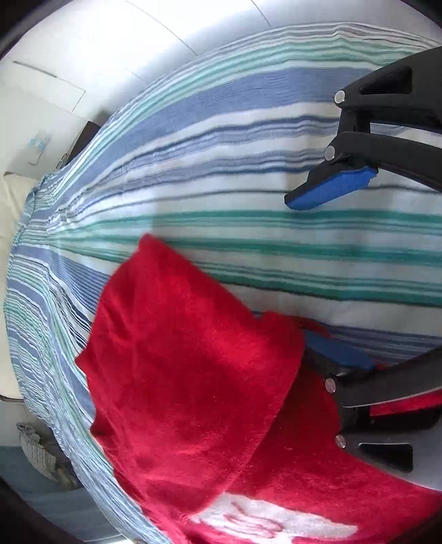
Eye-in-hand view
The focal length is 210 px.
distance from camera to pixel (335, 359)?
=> Its depth is about 2.7 in.
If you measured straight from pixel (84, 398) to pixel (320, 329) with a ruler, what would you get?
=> 14.3 in or so.
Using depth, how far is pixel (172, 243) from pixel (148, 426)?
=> About 6.2 in, straight-line.
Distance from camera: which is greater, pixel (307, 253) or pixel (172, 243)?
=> Pixel (172, 243), it's more distant.
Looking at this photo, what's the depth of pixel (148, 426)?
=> Pixel (148, 426) sits about 5.2 in away.
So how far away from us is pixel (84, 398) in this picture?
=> 8.9 in from the camera.
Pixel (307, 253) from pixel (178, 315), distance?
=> roughly 3.3 in
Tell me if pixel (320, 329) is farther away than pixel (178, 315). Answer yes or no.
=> no
